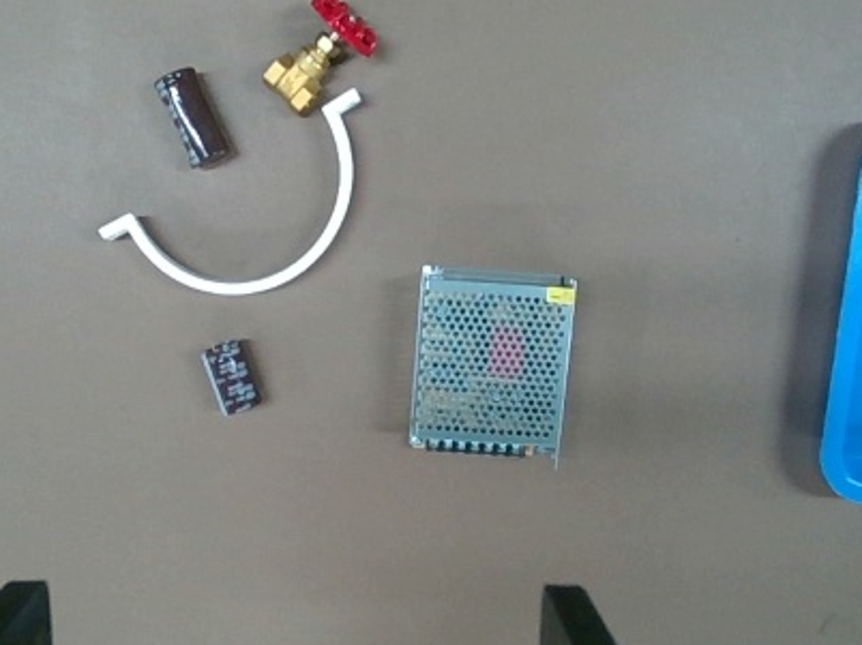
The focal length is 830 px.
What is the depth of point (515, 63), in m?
0.561
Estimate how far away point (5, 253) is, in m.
0.589
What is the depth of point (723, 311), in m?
0.583
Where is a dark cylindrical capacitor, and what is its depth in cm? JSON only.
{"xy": [181, 91], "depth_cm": 54.5}
